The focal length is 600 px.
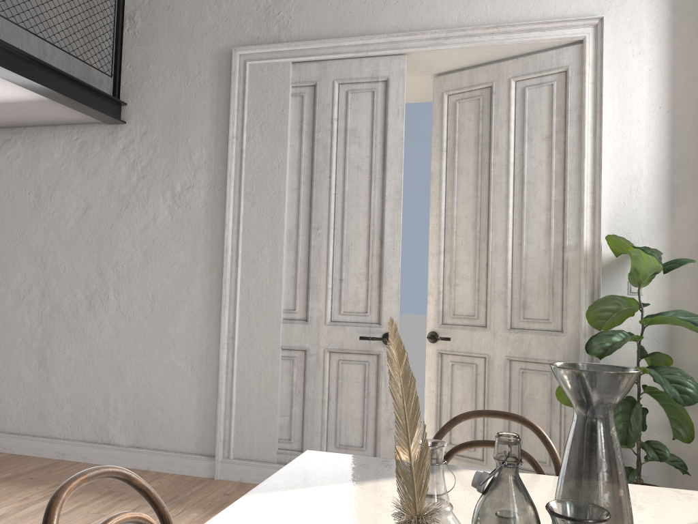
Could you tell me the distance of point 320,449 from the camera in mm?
3907

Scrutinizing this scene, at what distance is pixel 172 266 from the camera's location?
425 cm

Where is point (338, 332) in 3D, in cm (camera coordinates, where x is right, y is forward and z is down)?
(-7, 392, 42)

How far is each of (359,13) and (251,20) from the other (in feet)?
2.53

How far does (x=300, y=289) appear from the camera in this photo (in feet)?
13.2

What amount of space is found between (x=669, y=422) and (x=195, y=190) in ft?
10.6

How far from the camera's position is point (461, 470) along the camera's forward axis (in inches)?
65.5

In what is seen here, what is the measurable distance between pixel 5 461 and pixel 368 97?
359 cm

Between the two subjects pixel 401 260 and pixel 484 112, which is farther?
pixel 401 260

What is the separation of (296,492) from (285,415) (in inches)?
103

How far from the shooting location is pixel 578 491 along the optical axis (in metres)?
0.79

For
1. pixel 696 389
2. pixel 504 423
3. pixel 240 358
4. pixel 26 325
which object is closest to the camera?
pixel 696 389

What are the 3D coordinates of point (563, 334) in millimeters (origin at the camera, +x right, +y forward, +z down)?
(1268, 3575, 399)

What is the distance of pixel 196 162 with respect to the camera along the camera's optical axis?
424 centimetres

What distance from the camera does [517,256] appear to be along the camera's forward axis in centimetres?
381

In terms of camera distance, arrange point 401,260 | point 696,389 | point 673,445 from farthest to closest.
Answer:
point 401,260 > point 673,445 > point 696,389

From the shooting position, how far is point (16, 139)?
15.3 ft

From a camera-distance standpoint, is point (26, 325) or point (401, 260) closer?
point (26, 325)

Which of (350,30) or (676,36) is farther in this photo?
(350,30)

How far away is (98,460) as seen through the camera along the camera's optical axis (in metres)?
4.28

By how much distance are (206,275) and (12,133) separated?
2.02 m

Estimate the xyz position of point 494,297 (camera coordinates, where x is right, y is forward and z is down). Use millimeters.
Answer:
(931, 3865, 191)

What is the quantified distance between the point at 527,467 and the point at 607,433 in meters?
3.15
